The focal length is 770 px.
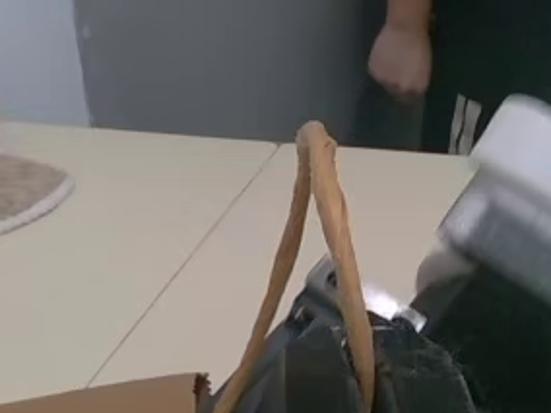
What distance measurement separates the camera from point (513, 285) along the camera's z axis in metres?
0.153

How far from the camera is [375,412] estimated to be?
71 mm

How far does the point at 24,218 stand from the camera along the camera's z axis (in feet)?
2.204

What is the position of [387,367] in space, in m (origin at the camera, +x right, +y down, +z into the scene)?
(0.011, 0.016, 0.074)

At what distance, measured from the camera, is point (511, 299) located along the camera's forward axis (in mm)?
154

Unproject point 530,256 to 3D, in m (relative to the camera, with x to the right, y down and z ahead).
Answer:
(0.050, 0.010, 0.151)

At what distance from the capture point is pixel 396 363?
0.074 m

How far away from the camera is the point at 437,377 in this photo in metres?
0.072

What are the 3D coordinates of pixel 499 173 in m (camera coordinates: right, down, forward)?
(0.044, -0.006, 0.155)

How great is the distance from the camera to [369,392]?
73mm

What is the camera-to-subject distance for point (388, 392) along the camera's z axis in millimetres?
70

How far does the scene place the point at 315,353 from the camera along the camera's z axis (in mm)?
76
